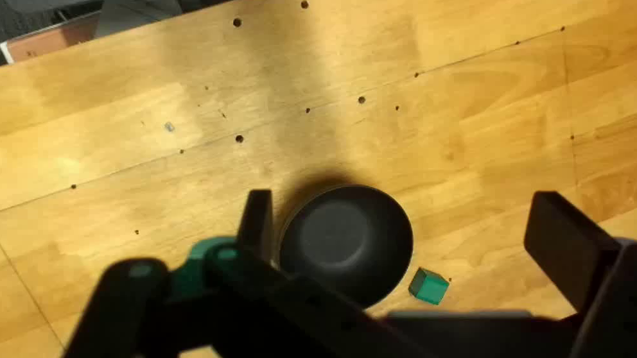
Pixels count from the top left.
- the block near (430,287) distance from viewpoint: 65 centimeters
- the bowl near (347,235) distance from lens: 62 centimeters
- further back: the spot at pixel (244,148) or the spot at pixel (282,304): the spot at pixel (244,148)
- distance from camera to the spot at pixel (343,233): 62 centimeters
